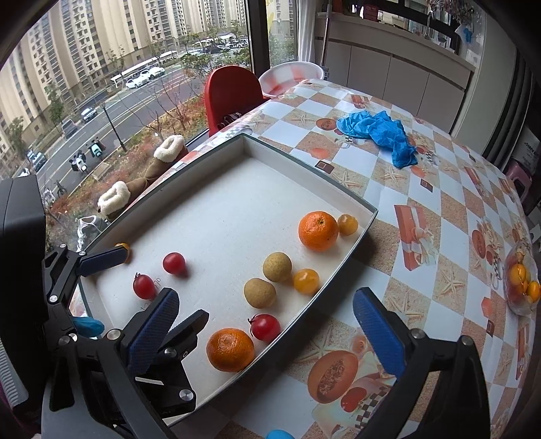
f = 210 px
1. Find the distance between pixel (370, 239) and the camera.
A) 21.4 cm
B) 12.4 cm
A
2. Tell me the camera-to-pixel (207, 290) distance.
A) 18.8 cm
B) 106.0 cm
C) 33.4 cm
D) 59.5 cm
A
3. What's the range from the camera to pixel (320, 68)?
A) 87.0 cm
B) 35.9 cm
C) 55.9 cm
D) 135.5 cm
A
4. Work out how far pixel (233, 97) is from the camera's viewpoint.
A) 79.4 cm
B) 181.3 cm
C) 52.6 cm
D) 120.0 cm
A
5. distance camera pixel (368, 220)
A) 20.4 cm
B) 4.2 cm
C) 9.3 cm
A
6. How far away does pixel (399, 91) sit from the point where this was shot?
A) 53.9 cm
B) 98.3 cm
B
